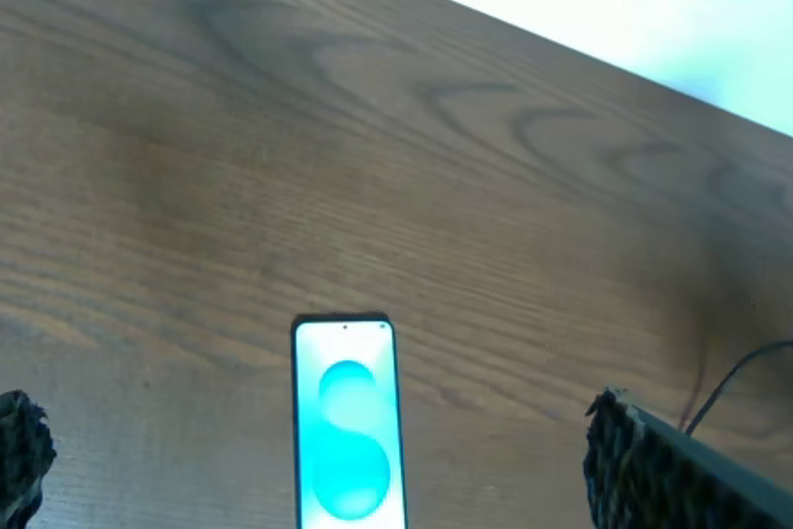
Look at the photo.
Q1. Is the phone seen at (345,345) left or right of the robot hand?
A1. right

Q2. How far should I advance the hand so its fingertips are level with the phone seen at (345,345)?
A2. 25.2 cm

